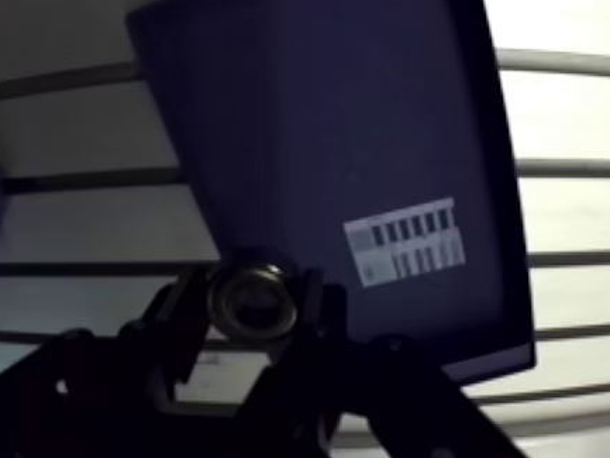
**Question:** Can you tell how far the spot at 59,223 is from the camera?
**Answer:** around 0.26 m

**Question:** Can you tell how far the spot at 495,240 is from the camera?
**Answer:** around 0.24 m

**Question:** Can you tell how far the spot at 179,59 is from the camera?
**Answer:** around 0.21 m

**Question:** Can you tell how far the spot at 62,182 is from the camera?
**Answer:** around 0.25 m

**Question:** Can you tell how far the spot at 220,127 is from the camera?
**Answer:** around 0.22 m

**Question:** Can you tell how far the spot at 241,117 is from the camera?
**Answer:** around 0.22 m

